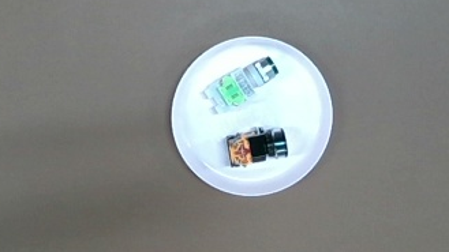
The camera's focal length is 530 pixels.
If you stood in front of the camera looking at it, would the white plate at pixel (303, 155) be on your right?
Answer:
No.
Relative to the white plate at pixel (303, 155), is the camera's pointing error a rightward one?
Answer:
No.
